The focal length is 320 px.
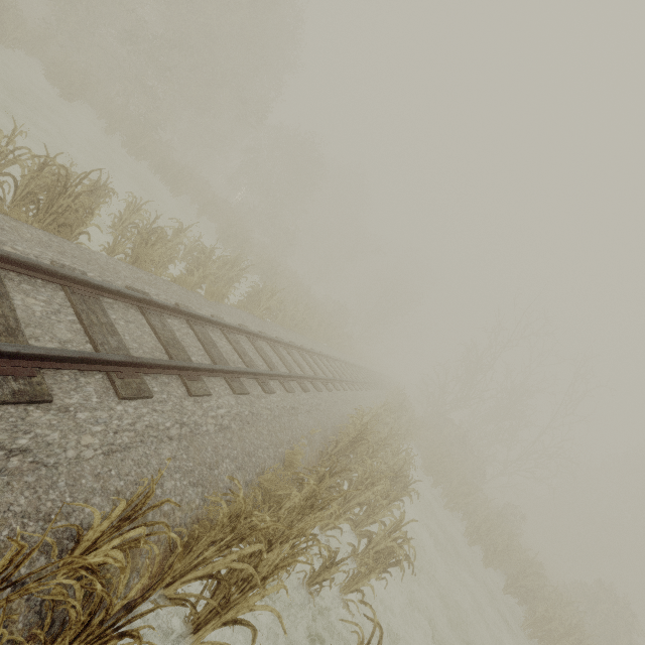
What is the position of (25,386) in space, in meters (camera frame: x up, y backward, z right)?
(-0.59, -2.98, -2.75)

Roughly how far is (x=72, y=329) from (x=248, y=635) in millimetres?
4525

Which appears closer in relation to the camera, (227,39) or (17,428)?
(17,428)

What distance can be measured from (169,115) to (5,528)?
2564cm

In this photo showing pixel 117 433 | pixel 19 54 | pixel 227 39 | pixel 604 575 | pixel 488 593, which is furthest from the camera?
pixel 604 575

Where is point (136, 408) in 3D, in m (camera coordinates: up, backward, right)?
(-1.05, -3.93, -2.27)

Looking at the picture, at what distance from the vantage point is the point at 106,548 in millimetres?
2314

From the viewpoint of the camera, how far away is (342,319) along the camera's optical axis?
30.5 m

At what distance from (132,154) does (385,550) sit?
21.5 m

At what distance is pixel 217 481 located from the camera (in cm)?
441

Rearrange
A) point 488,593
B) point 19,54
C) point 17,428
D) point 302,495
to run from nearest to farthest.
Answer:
point 17,428, point 302,495, point 488,593, point 19,54

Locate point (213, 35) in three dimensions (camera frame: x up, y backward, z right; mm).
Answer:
(17809, -20031, -6792)

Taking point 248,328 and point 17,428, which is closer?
point 17,428

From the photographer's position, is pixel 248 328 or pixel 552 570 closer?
pixel 248 328

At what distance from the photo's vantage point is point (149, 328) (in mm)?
5477

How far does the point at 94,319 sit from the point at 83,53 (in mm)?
24186

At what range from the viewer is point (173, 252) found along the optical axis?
948 cm

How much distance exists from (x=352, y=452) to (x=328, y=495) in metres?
3.40

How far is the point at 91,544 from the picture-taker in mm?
2451

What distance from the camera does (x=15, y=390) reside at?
2.88 meters

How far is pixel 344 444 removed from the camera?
8.34 metres
